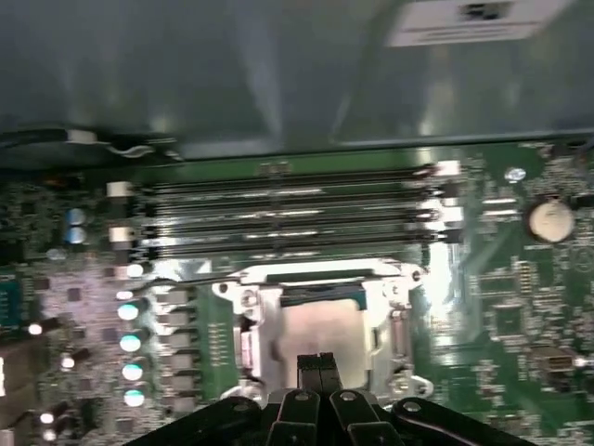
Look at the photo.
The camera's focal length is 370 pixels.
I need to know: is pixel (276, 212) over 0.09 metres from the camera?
Yes.
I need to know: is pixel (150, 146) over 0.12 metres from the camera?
Yes.
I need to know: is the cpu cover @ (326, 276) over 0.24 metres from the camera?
No.
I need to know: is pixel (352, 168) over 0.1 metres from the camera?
Yes.
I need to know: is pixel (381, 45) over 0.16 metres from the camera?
No.
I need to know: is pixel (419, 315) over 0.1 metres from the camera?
Yes.
